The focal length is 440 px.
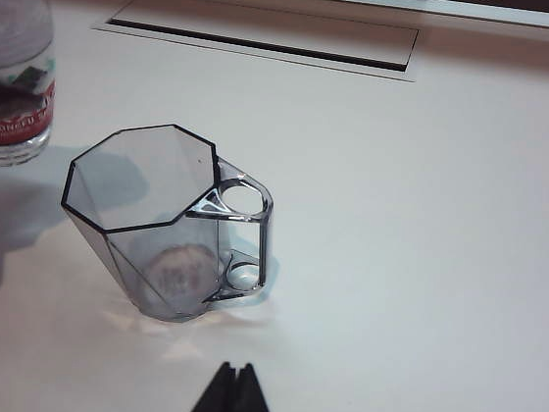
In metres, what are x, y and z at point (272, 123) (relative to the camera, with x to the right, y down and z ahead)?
(-0.002, -0.078, 0.419)

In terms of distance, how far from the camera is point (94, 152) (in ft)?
0.80

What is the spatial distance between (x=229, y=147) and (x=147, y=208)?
13.3 cm

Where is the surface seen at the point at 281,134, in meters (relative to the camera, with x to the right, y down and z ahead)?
(0.007, -0.065, 0.406)

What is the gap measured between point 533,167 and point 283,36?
30.5 centimetres

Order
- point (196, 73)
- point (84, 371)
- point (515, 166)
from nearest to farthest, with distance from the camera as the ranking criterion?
1. point (84, 371)
2. point (515, 166)
3. point (196, 73)

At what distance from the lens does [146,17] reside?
22.39 inches

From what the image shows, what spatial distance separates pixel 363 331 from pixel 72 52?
454 millimetres

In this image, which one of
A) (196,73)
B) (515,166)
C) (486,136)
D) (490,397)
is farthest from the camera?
(196,73)

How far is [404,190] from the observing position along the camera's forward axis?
1.162 feet

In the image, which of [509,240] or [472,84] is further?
[472,84]

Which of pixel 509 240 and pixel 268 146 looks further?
pixel 268 146

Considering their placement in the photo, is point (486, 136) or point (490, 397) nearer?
point (490, 397)

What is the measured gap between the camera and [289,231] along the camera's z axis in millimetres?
331

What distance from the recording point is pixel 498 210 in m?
0.34

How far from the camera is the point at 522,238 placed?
1.044 feet

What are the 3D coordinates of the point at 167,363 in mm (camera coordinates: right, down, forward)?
(-64, 94, 268)

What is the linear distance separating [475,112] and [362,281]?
0.729ft

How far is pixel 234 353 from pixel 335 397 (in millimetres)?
65

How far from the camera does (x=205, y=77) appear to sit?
0.47 meters

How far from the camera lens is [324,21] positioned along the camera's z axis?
1.788 feet

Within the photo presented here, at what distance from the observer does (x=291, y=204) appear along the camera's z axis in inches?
13.76

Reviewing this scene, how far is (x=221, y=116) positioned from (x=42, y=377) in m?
0.26
